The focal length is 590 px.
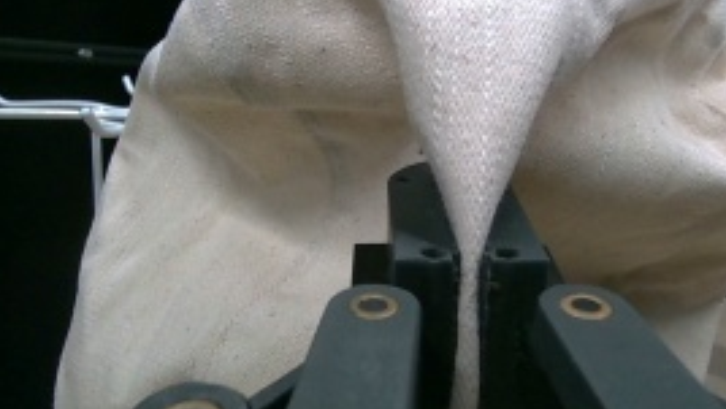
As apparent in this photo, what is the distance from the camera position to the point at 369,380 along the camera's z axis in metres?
0.061

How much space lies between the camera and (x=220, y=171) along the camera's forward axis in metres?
0.159

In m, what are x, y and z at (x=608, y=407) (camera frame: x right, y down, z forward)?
(0.023, 0.019, 0.056)

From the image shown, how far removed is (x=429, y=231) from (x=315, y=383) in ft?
0.117

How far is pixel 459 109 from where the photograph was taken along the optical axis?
9.2 centimetres

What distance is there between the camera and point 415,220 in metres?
0.094

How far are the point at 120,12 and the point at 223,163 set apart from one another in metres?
0.973

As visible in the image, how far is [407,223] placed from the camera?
9.2 cm

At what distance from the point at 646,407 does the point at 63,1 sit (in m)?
1.085

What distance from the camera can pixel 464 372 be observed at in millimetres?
85

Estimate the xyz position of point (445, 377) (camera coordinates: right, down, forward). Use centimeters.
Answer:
(1.2, 2.5, 8.6)

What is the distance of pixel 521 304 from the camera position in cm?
8.2

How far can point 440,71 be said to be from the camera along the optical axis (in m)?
0.093

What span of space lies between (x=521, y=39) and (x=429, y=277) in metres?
0.041

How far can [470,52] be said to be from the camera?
9.2 centimetres

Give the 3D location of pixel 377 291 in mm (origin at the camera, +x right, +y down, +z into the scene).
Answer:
(2, 11, 79)

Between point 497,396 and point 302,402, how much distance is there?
0.037m
